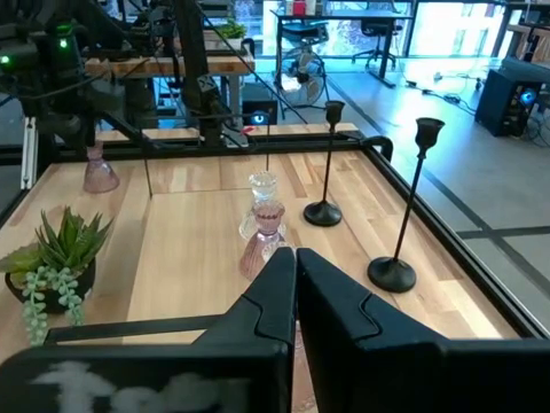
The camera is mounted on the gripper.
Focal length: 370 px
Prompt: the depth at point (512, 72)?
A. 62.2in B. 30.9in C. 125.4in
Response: C

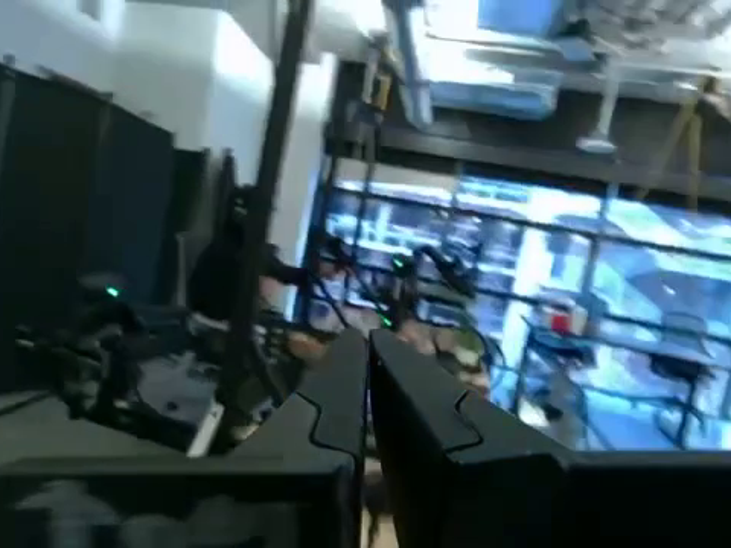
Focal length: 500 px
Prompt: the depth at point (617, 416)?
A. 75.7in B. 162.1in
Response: B

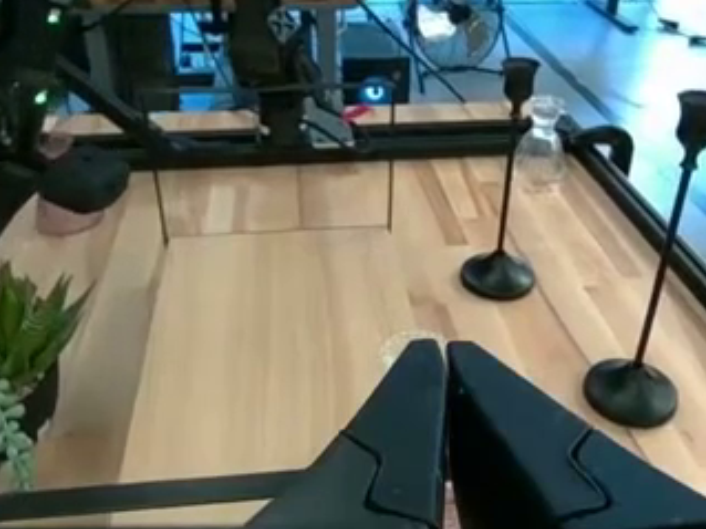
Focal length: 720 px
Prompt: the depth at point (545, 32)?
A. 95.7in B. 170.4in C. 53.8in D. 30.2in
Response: B

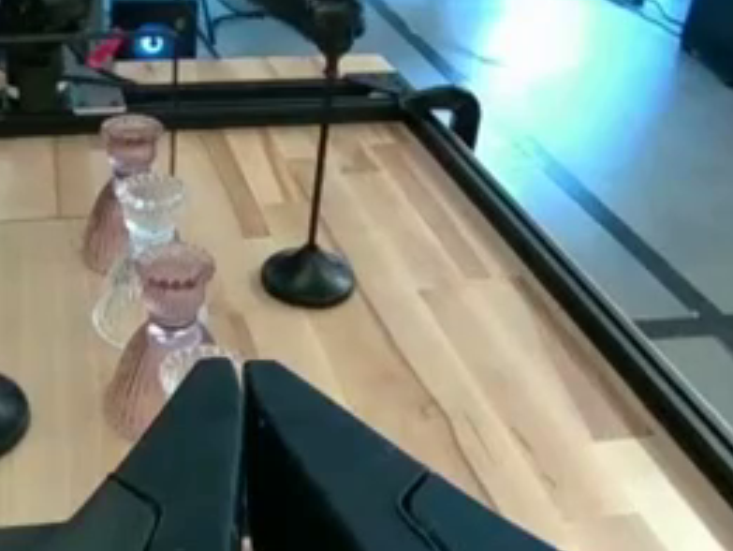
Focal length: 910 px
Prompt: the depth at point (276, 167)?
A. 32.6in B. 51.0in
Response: A

